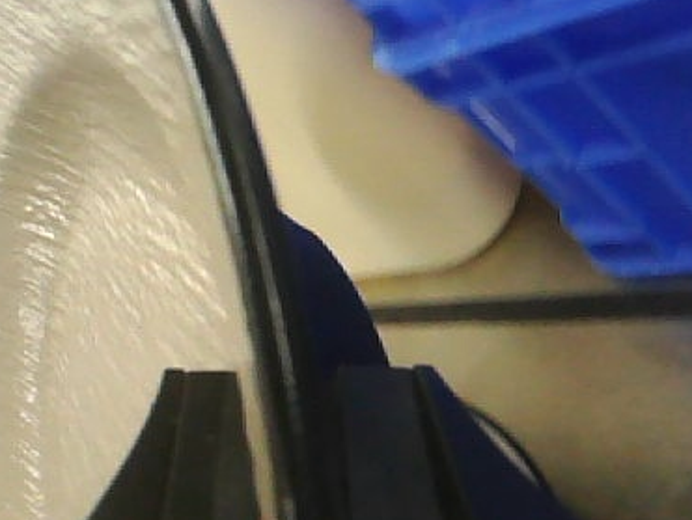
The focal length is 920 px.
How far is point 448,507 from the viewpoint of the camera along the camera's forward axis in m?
0.089

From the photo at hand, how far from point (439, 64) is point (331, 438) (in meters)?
0.268

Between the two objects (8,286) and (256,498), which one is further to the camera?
(8,286)

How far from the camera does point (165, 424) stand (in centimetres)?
10.0

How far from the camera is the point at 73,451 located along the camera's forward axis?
0.701ft

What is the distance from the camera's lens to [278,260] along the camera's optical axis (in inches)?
4.17

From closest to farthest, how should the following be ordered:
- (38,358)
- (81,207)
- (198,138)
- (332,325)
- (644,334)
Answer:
1. (198,138)
2. (332,325)
3. (81,207)
4. (38,358)
5. (644,334)

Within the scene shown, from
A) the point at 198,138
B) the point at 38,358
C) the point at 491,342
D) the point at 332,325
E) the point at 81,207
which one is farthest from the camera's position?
the point at 491,342

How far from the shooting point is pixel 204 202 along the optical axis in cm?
11.1

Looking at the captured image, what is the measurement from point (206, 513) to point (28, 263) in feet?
0.514

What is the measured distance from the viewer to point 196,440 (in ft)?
0.318

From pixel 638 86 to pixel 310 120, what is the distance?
0.158 metres

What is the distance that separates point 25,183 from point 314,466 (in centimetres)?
15.2

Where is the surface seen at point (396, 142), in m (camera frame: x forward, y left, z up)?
(0.451, -0.025, 0.057)

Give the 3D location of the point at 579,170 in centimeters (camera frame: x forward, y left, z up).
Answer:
(38.0, -9.4, 3.6)

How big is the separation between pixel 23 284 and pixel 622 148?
24.3 centimetres

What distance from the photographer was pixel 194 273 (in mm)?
165

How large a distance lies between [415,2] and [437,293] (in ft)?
0.741

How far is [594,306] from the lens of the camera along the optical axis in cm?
45.2

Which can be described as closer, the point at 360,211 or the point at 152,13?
the point at 152,13

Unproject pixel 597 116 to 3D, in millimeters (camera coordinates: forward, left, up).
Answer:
(361, -97, 55)

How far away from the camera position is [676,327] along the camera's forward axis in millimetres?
417

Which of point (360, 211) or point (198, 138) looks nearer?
point (198, 138)
